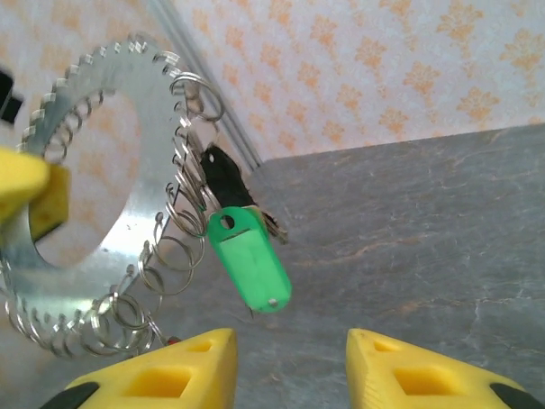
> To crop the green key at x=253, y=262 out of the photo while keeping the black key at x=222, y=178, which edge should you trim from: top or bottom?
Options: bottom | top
bottom
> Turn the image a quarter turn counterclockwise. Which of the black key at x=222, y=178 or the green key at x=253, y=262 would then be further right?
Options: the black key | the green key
the green key
